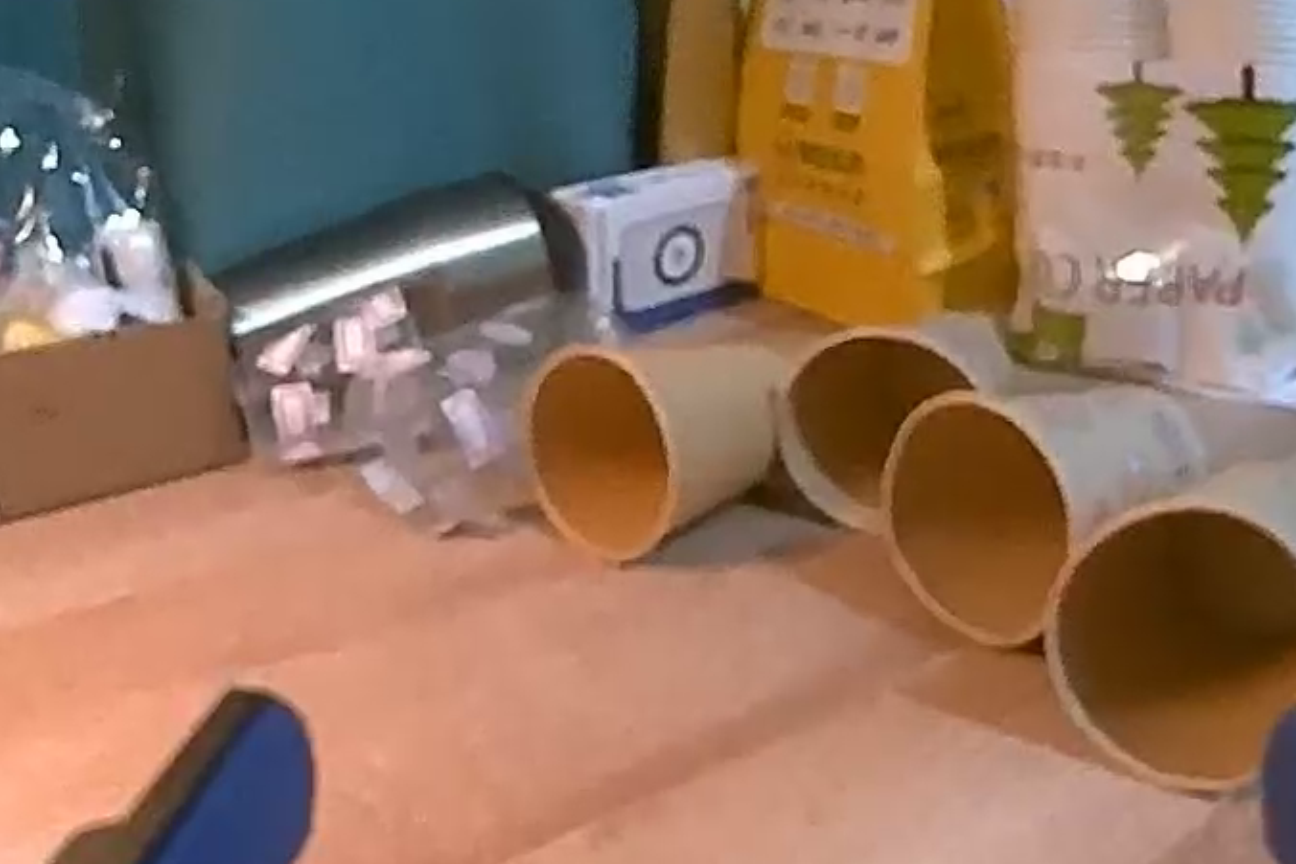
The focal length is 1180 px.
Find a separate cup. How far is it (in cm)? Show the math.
Location: (631, 428)
Opposite edges: (530, 455), (775, 451)
Size in the image = √((775 − 530)² + (455 − 451)²) = 245 px
True size ≈ 8.2 cm
Depth = focal length × true size / size in the image = 1180 × 8.2 / 245 = 39.5 cm
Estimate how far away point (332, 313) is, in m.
0.455
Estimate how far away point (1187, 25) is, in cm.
46.1
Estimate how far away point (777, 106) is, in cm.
60.0
